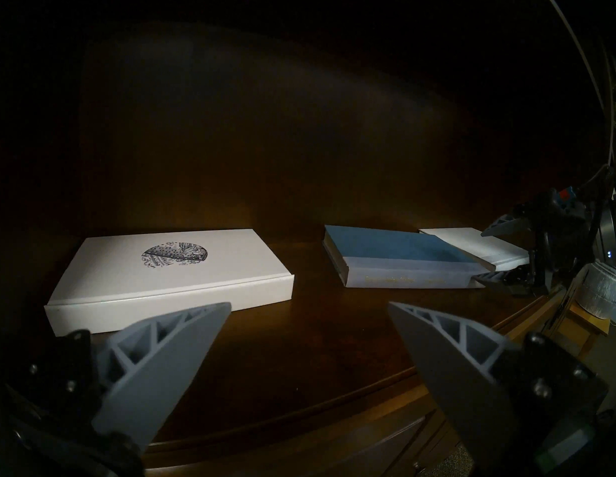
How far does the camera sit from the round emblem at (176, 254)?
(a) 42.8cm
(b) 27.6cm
(b)
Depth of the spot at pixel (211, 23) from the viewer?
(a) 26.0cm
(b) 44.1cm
(a)
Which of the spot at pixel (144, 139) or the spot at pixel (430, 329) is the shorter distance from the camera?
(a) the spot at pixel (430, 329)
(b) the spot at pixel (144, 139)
(a)
